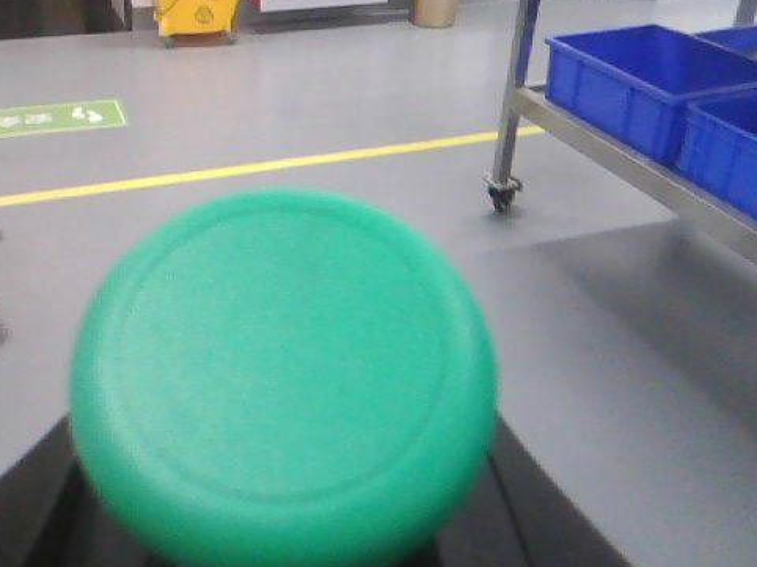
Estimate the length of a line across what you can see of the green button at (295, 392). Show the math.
Actual size ≈ 4.3 cm
Edges: (84, 322), (486, 456)
Apparent size = √((486 - 84)² + (456 - 322)²) = 424 px
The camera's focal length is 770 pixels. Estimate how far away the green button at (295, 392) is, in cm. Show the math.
Distance = focal length × actual size / apparent size = 770 × 4.3 / 424 = 7.8 cm
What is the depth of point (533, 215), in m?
2.320
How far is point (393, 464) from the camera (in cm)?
7.0
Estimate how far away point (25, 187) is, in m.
2.464
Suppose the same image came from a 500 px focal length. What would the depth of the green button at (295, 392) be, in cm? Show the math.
Distance = focal length × actual size / apparent size = 500 × 4.3 / 424 = 5.1 cm
